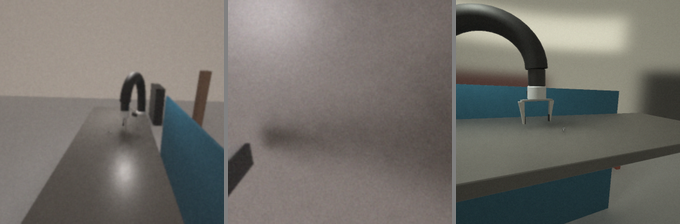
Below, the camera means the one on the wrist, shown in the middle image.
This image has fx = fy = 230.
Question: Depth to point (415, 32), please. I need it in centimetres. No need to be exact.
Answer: Looks like 10 centimetres.

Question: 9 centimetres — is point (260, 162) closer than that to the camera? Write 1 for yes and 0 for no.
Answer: 0

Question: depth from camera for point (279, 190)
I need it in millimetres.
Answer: The depth is 146 millimetres.

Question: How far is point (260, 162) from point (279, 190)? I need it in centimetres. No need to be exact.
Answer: Approximately 2 centimetres.

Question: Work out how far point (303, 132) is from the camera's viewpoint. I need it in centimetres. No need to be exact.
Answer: 13 centimetres.

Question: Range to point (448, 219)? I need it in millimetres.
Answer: It's about 144 millimetres away.

